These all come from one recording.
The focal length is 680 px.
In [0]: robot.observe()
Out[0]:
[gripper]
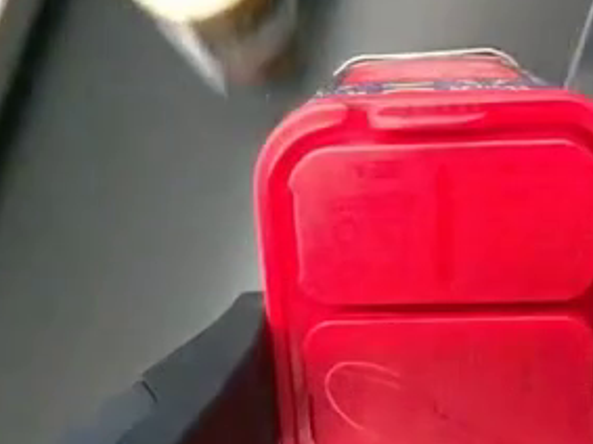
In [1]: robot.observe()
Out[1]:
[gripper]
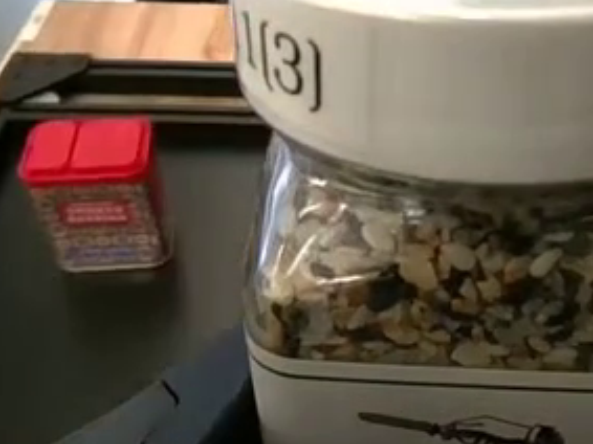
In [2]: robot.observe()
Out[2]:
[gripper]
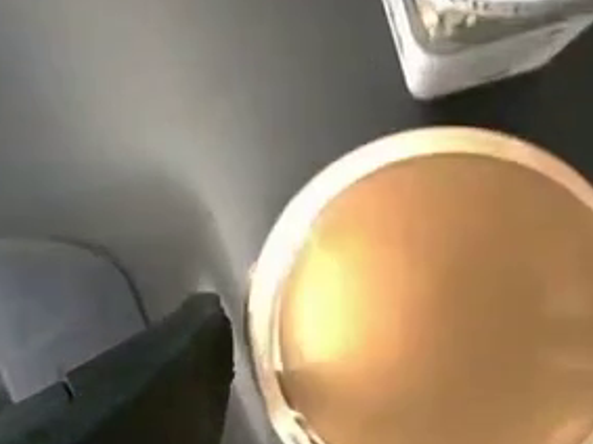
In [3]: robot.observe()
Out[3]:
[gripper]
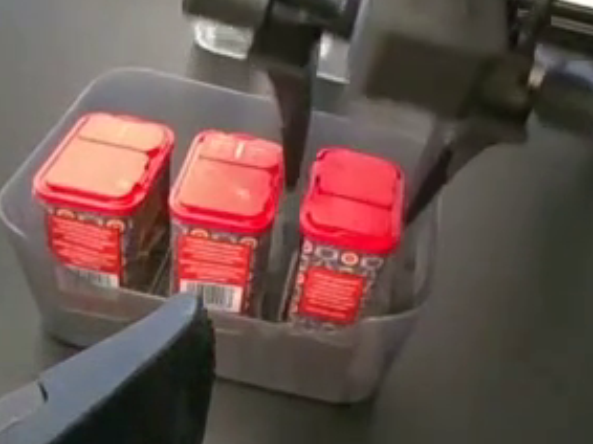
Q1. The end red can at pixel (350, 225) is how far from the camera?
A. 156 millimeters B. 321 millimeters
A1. B. 321 millimeters

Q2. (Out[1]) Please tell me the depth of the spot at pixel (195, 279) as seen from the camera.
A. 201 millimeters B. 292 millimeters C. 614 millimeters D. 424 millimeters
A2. D. 424 millimeters

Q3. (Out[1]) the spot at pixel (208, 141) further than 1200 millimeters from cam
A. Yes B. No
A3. B. No

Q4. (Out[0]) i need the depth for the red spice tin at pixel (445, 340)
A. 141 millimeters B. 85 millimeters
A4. B. 85 millimeters

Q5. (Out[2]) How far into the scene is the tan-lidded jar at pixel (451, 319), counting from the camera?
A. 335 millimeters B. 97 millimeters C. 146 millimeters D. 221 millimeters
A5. B. 97 millimeters

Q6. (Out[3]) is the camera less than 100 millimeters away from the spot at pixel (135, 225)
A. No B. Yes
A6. A. No

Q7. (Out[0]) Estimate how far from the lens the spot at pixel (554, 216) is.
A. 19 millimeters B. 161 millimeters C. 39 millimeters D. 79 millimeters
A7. D. 79 millimeters

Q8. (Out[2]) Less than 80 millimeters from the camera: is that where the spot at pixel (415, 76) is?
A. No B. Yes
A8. A. No

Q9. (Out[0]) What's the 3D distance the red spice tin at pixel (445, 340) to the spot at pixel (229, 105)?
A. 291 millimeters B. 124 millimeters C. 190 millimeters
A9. A. 291 millimeters

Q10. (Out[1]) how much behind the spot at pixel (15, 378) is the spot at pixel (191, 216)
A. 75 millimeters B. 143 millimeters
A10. A. 75 millimeters

